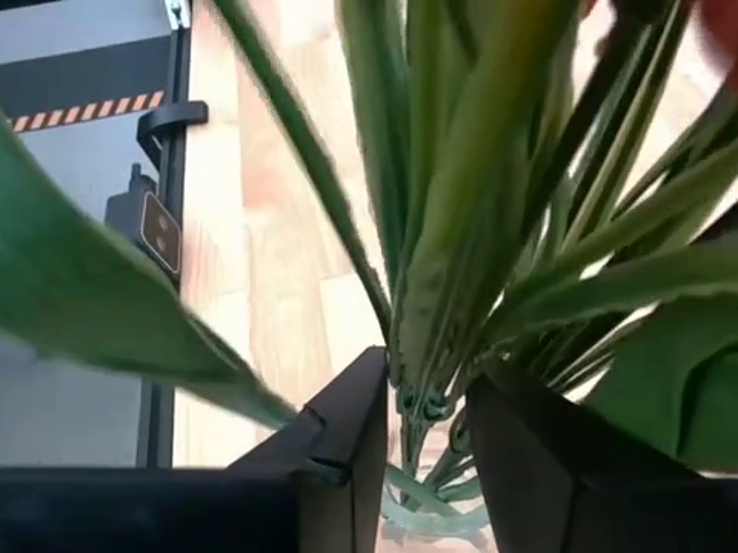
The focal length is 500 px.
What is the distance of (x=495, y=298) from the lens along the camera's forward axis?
0.094 m

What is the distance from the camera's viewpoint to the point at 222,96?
0.449 meters

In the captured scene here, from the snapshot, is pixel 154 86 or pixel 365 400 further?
pixel 154 86

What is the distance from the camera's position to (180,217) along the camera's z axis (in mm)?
371

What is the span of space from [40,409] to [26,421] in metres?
0.039

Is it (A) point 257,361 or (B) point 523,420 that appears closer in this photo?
(B) point 523,420

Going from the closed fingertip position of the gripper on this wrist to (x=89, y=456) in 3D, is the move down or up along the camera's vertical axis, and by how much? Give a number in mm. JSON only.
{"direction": "down", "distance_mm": 408}

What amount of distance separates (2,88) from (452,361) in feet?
8.043

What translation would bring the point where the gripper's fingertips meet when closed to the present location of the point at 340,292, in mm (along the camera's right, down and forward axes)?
(-32, -9, 209)

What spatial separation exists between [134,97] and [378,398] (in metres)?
2.057

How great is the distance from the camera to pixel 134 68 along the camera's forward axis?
1.938m

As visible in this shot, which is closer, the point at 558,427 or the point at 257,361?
the point at 558,427

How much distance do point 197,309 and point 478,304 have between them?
0.864ft

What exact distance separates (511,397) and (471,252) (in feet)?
0.084

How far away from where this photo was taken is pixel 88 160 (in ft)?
5.454

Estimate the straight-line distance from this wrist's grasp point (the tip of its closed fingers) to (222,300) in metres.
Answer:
0.241

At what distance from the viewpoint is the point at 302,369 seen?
0.291 meters

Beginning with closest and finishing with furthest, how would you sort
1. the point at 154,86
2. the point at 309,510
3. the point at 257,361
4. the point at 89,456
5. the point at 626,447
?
the point at 309,510, the point at 626,447, the point at 257,361, the point at 89,456, the point at 154,86

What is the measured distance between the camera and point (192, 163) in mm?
403

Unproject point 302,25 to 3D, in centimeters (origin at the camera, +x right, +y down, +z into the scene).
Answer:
(-6.7, -25.4, 50.4)

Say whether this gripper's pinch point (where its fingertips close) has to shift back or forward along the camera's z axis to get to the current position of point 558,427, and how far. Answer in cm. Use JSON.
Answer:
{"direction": "back", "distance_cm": 4.1}

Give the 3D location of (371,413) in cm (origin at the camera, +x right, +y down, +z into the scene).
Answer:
(0.0, 2.1, 7.4)

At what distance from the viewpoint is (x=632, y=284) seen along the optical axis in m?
0.080

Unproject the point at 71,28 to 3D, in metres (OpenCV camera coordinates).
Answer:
(-1.280, -1.069, 2.166)

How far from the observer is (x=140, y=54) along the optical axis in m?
1.991

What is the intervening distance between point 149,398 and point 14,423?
124.5 cm

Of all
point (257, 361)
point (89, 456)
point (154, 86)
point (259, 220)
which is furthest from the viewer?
point (154, 86)
